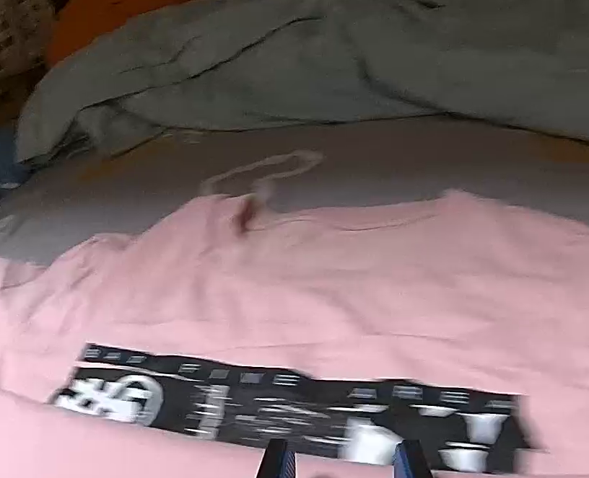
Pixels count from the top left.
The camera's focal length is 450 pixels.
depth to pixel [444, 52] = 43.2 cm
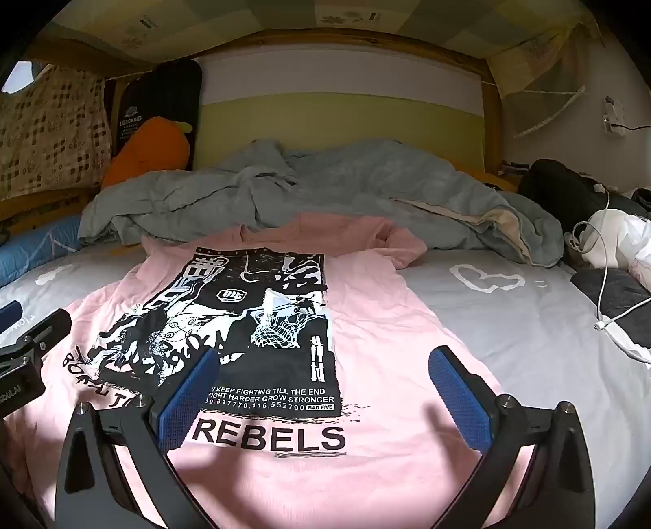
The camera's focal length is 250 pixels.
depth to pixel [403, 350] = 18.0 cm
